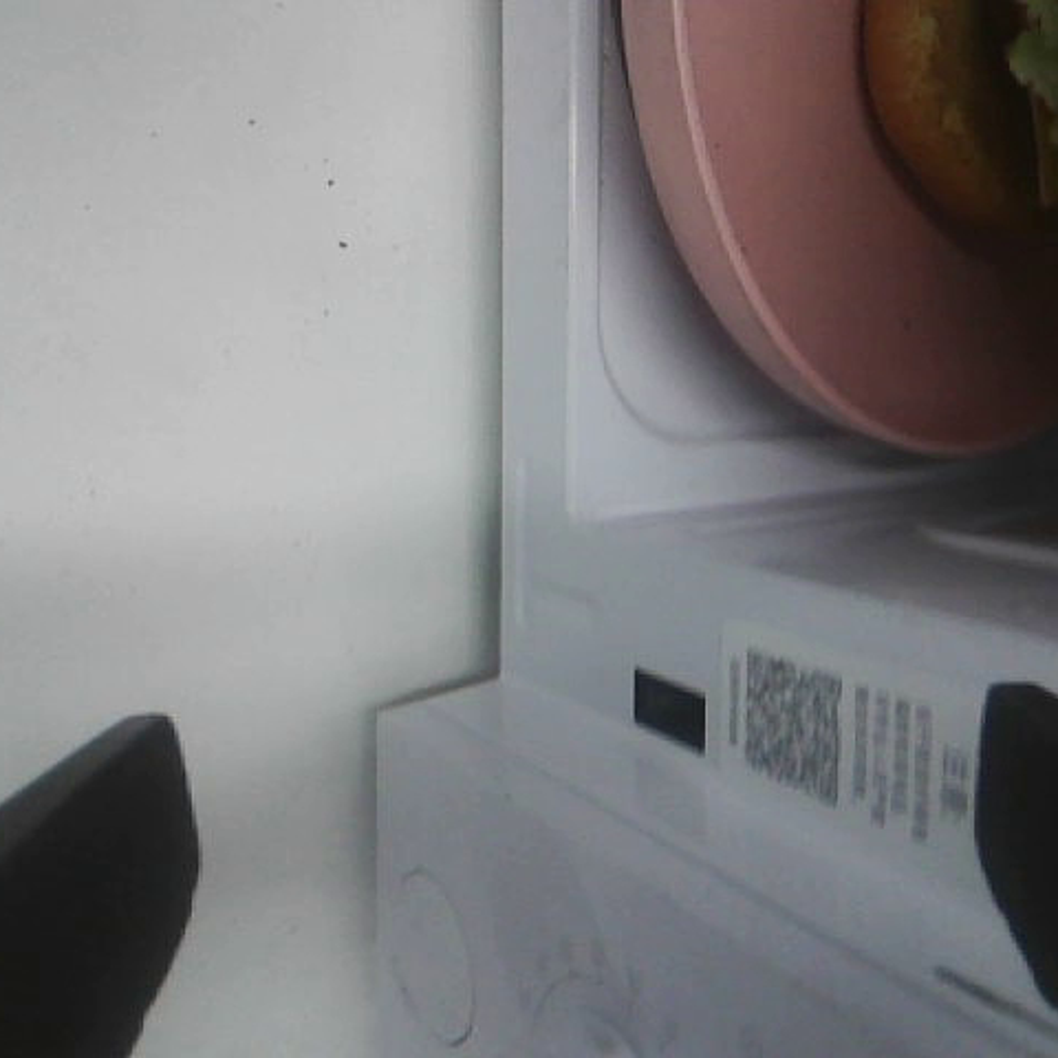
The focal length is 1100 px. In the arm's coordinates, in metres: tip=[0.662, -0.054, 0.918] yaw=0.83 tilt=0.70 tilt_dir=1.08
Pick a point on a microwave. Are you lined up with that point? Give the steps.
Microwave: at (523, 880)
Going straight down, the gripper lands at: (131, 539)
Error right in the picture ≈ 0.035 m
Error up in the picture ≈ -0.050 m
Picture right, in the arm's axes = (cos(yaw), sin(yaw)) = (cos(0.83), sin(0.83)) = (0.675, 0.738)
Picture up, in the arm's axes = (-sin(yaw), cos(yaw)) = (-0.738, 0.675)
Move = error right × picture right + error up × picture up = 0.035 × (0.675, 0.738) + (-0.050) × (-0.738, 0.675) = (0.061, -0.008) m
New position = tip + move = (0.662, -0.054) + (0.061, -0.008) = (0.723, -0.062) m
Distance to move = √(0.061² + (-0.008)²) = 0.062 m
Lined up (within 0.02 m)? 0.062 ≥ 0.02, so no
